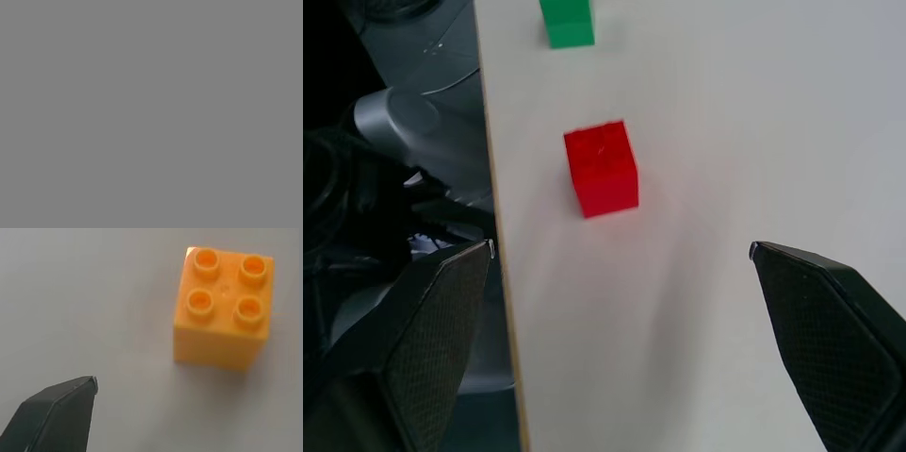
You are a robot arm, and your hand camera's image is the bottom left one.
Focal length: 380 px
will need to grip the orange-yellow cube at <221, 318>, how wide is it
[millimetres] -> ~30mm
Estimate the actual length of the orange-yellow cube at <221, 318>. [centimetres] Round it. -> ~4cm
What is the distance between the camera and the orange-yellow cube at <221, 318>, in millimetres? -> ~121mm
